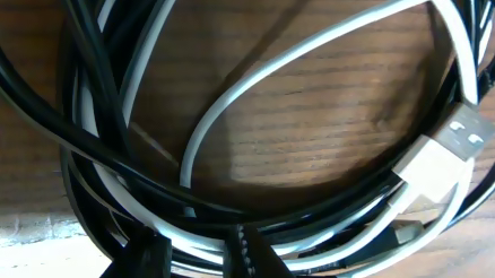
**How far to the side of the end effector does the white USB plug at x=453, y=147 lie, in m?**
right 0.070m

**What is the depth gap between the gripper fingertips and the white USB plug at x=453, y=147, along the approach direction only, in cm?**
roughly 1.4cm

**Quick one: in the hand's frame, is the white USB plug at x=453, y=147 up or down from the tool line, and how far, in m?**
up 0.022m

